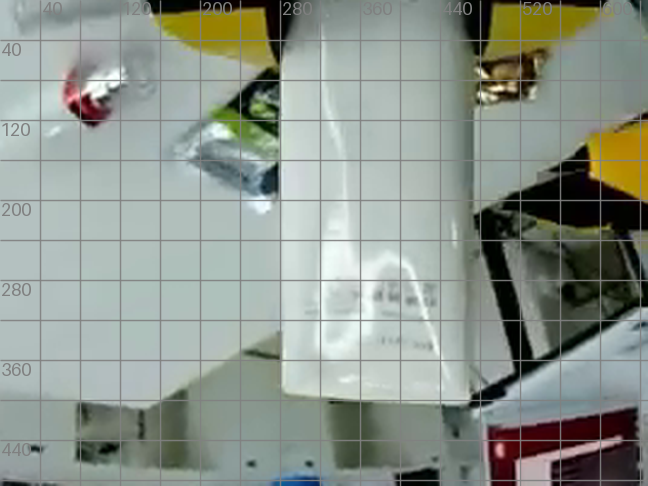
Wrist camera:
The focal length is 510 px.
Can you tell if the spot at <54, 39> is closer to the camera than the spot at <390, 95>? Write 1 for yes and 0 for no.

0

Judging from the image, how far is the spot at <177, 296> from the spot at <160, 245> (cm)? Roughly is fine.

13

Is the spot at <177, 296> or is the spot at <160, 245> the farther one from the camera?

spot at <177, 296>

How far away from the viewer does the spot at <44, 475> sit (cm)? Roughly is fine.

248

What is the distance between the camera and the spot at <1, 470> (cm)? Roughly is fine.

227

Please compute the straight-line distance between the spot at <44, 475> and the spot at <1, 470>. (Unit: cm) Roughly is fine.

29

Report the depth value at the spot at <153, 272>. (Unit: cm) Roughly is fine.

57

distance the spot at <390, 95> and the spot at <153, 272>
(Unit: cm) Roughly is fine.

52

